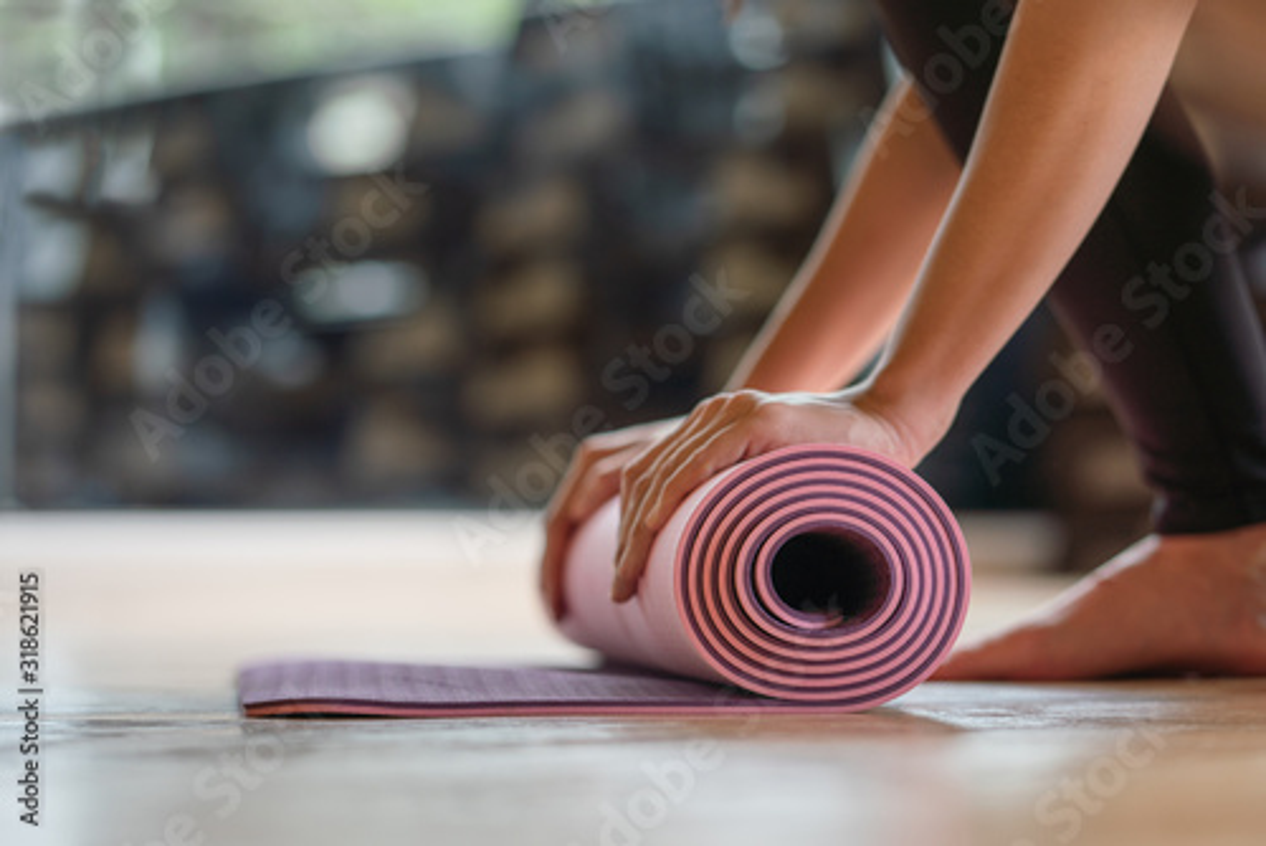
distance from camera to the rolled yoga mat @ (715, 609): 108 centimetres
